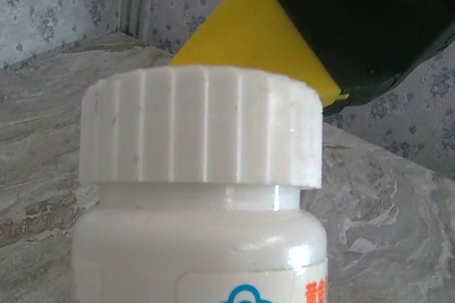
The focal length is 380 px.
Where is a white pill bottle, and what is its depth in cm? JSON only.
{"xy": [198, 283], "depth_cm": 4.7}
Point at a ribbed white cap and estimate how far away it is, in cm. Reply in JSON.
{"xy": [203, 125], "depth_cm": 4.8}
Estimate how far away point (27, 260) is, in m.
0.32
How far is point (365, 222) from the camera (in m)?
0.43
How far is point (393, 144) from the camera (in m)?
0.62
